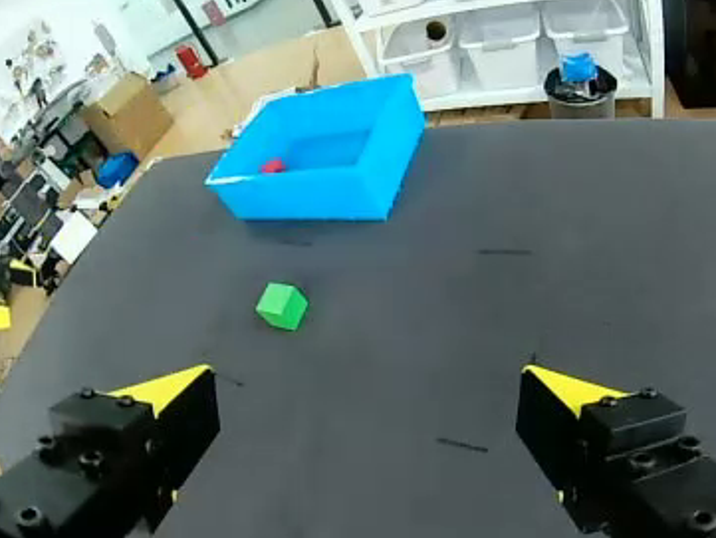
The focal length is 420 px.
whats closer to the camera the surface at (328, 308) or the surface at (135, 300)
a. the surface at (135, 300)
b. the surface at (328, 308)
b.
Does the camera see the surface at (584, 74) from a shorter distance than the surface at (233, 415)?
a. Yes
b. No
b.
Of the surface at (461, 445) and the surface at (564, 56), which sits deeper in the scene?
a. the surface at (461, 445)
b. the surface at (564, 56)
b.
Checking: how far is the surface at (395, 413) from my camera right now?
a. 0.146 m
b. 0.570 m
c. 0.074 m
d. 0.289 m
d.
